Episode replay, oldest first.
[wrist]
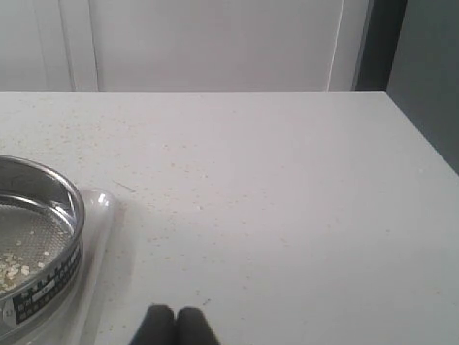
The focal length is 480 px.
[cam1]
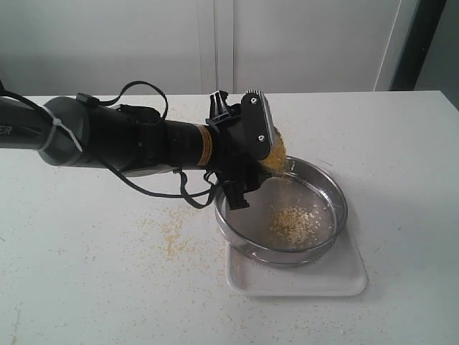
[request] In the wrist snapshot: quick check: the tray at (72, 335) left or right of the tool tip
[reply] Left.
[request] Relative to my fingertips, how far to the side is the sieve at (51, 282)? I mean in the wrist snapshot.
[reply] Left by 0.085 metres.
